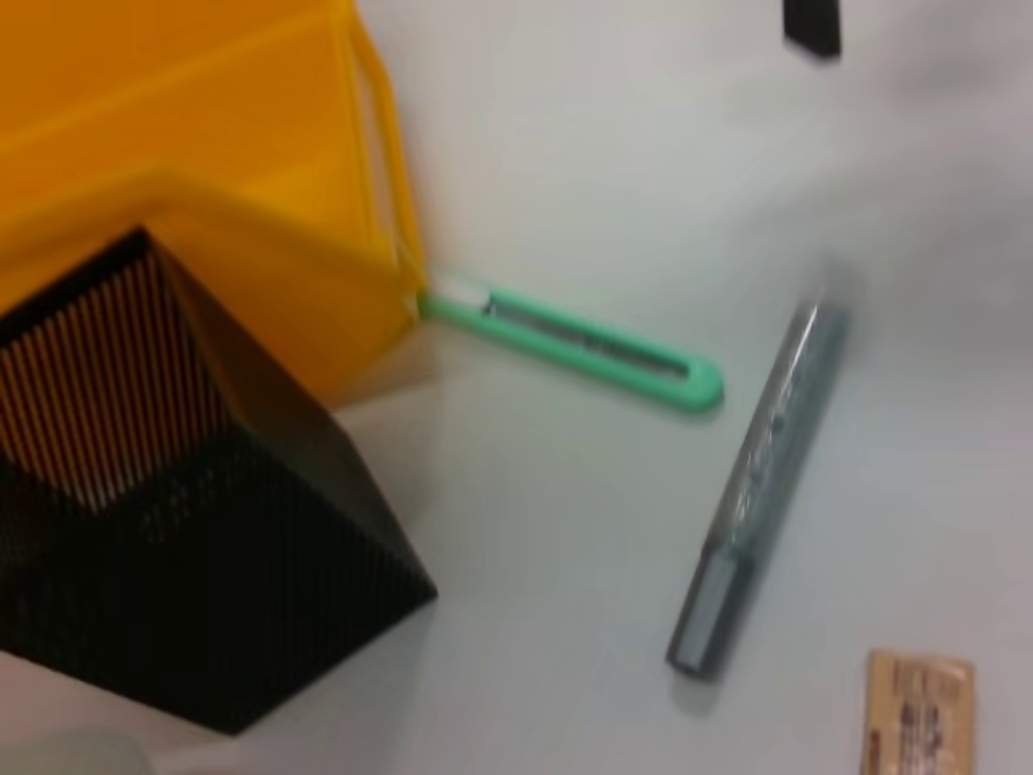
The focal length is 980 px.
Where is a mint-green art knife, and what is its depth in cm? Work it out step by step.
Position in the image: (680, 380)
Opposite edges: (565, 366), (581, 318)
Apparent size = √((581 − 565)² + (366 − 318)²) = 51 px
Actual size ≈ 1.6 cm
Distance from the camera = focal length × actual size ÷ apparent size = 980 × 1.6 ÷ 51 = 30.7 cm
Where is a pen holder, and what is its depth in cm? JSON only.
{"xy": [205, 548], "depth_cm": 21.5}
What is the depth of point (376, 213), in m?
0.28
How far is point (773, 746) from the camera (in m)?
0.23
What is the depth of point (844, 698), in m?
0.23
